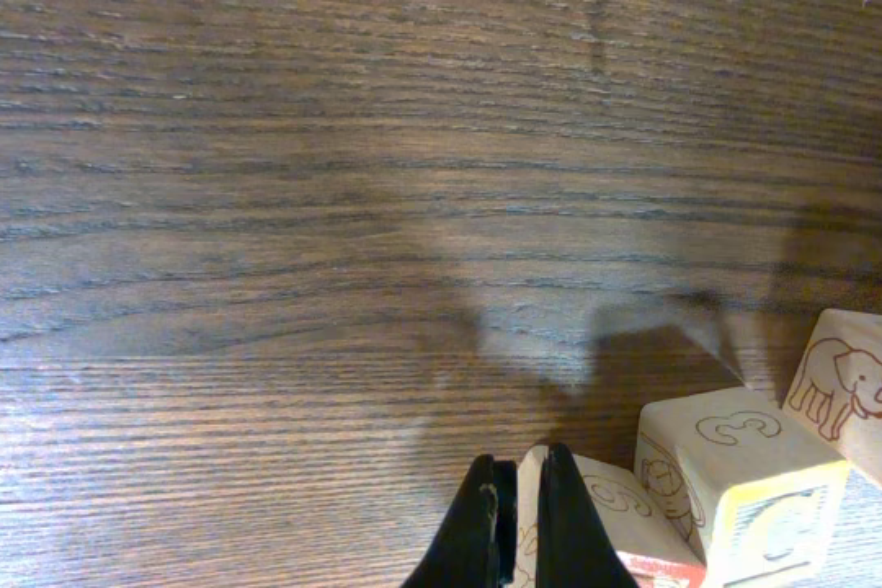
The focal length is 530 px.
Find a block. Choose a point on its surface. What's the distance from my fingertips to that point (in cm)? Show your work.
Where the fingertips would meet: at (501, 482), depth ≈ 9.5 cm
Block: at (740, 474), depth ≈ 10.0 cm
Forward = object depth - fingertip depth = 10.0 - 9.5 = 0.5 cm
Right of the fingertips ≈ 4.5 cm
Down from the fingertips ≈ 0.0 cm
Total distance = √(forward² + right² + down²) = √(0.5² + 4.5² + 0.0²) = 4.5 cm
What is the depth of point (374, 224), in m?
0.09
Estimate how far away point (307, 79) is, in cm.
8.3
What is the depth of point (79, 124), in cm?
7.7
